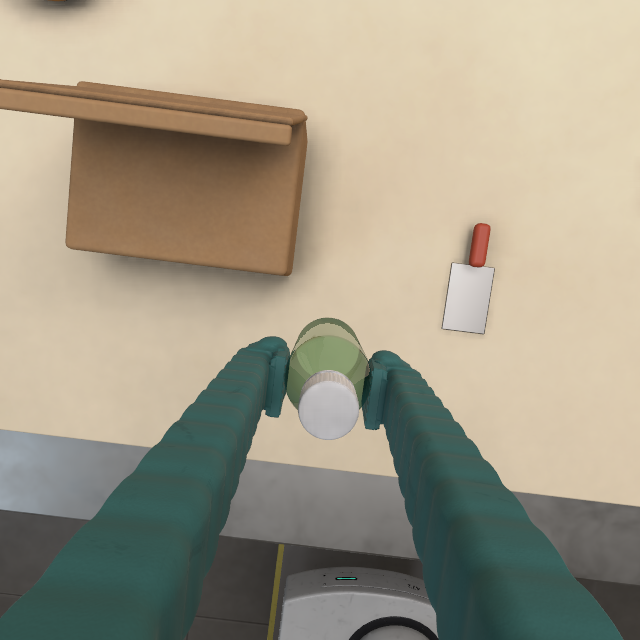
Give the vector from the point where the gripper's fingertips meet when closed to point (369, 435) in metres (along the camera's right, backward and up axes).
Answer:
(0.056, -0.246, -0.100)

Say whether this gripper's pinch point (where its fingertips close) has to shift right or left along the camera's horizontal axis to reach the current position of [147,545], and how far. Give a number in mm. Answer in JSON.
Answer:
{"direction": "left", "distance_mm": 36}

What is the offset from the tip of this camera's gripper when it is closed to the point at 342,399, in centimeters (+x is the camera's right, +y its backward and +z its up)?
(0.6, 9.9, 0.5)

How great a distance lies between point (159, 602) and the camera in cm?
7.4

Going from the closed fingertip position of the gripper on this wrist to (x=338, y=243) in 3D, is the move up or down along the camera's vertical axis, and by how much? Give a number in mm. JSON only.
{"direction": "up", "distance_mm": 131}

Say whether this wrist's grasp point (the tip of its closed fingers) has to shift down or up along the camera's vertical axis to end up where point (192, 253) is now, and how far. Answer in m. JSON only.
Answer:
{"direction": "up", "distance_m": 0.106}

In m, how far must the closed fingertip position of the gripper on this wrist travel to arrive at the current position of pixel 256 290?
0.255

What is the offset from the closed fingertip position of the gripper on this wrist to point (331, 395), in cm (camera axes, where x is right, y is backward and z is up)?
(0.1, 9.9, 0.7)

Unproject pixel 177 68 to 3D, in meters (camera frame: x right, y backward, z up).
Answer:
(-0.161, -0.507, 0.285)

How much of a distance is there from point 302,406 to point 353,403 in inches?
0.91

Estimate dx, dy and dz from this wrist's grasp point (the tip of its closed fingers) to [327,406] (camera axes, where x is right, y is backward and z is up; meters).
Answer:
(-0.001, 0.099, 0.002)

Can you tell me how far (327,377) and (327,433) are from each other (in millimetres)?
25

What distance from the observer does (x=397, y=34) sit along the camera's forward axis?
503mm

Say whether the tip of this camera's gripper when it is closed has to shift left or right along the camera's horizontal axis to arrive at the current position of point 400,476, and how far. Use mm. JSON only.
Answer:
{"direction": "right", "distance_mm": 29}

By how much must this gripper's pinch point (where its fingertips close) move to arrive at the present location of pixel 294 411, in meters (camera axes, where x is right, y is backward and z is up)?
(-0.035, -0.243, -0.071)

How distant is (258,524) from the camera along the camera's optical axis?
1.855 feet

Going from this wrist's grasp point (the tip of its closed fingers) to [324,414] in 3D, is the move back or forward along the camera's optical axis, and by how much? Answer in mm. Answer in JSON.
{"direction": "back", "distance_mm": 98}

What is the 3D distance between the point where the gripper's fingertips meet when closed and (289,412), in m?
0.257

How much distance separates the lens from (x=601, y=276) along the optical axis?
52.8 centimetres

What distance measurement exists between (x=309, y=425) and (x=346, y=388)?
24mm
